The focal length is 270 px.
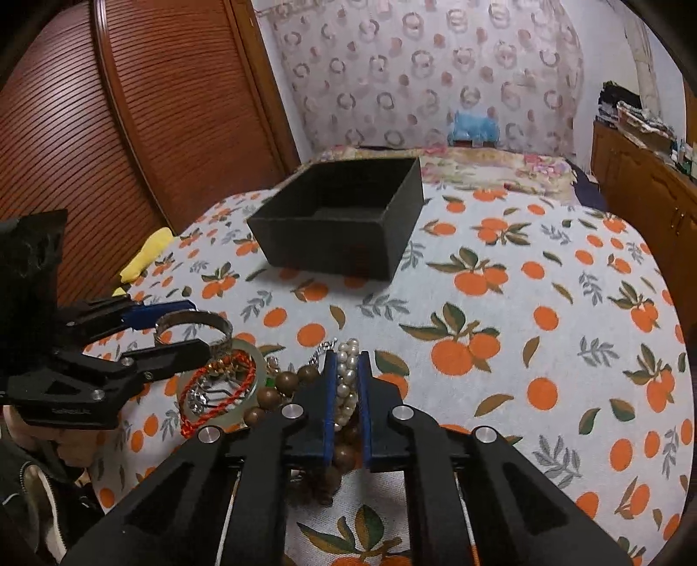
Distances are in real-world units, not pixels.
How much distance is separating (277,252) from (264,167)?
1.195 meters

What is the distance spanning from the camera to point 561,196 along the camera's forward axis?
732mm

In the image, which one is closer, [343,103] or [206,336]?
[206,336]

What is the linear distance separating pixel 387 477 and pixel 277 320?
0.142 m

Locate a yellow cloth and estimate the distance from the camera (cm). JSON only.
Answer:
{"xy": [145, 257], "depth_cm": 56.5}

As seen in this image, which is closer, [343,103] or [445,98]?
[445,98]

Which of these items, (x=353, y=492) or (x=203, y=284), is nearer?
(x=353, y=492)

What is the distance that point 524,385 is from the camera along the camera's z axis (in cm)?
12.5

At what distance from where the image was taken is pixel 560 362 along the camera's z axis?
0.411 ft

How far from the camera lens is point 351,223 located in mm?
178

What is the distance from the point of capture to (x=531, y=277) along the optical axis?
6.92 inches

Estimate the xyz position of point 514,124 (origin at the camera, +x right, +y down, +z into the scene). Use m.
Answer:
(1.189, -1.204, 1.350)

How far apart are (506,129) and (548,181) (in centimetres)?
96.4

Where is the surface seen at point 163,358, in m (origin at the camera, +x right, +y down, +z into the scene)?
(-0.098, 0.034, 0.116)

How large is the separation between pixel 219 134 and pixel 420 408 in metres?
1.230

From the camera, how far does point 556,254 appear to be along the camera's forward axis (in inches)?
7.22

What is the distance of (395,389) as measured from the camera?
96 millimetres

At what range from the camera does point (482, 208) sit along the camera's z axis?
9.85 inches
